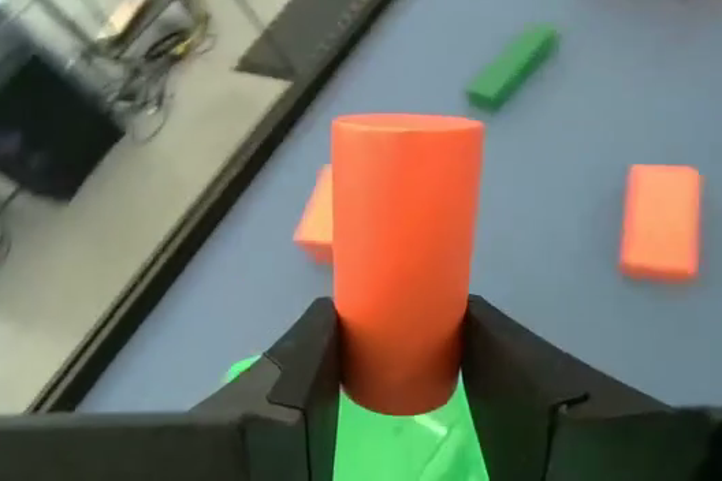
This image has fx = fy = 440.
Depth to the green block seen at [498, 82], please. Answer in m.
Answer:
0.309
The green block seen at [498, 82] length (m)?
Answer:
0.076
